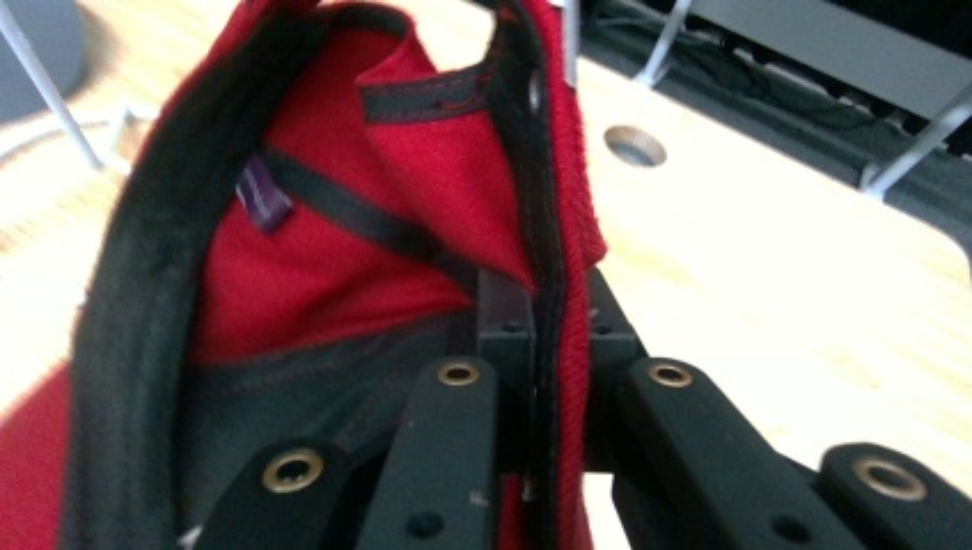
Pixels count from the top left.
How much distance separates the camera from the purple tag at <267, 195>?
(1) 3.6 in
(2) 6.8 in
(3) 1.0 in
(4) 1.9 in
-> 2
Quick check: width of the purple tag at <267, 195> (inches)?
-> 0.6 in.
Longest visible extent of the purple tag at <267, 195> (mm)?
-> 21 mm.
